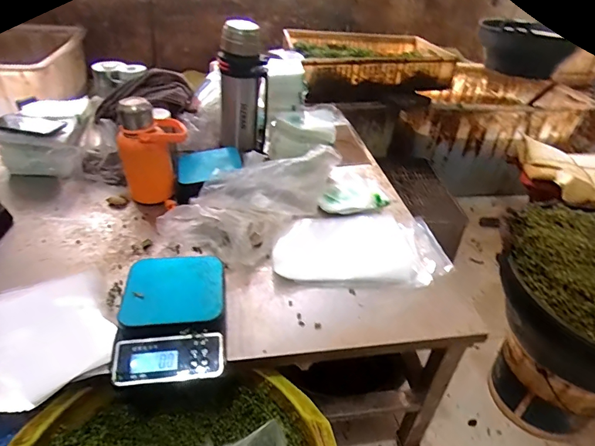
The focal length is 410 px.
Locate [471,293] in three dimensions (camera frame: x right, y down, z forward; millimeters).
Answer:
(572, 233, 1344)

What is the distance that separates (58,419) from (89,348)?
109mm

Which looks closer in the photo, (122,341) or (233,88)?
(122,341)

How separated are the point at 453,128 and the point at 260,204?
1104 mm

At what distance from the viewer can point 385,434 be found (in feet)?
3.431

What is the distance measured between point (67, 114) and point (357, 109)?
0.989 m

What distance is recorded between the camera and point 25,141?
1007mm

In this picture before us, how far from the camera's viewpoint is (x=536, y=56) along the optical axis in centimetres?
194.7

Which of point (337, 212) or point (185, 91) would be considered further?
point (185, 91)

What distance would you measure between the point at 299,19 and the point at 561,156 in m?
1.875

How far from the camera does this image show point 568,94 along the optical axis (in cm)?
181.6

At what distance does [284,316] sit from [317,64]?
107.2 centimetres

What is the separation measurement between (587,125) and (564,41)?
0.393 meters

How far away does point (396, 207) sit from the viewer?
0.925 metres

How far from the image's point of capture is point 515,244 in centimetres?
85.9

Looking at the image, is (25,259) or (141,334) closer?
(141,334)

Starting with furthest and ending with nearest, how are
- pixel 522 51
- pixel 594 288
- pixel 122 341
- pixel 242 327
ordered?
pixel 522 51 → pixel 594 288 → pixel 242 327 → pixel 122 341

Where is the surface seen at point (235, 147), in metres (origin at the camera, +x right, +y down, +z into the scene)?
(-0.173, -0.208, 1.129)

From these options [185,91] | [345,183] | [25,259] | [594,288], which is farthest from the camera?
[185,91]

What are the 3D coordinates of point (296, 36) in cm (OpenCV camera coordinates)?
(-0.4, -77.3, 169.5)

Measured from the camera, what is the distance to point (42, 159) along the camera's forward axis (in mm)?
1053

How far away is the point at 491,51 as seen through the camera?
6.535 ft

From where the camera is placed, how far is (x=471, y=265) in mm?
1497
